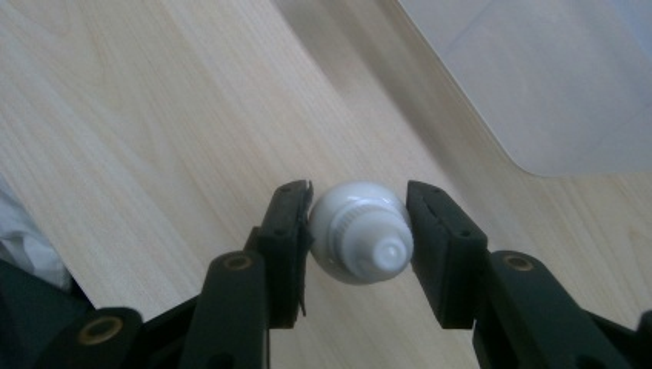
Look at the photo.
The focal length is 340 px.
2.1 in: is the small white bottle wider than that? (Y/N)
N
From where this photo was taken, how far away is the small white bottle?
3.1 in
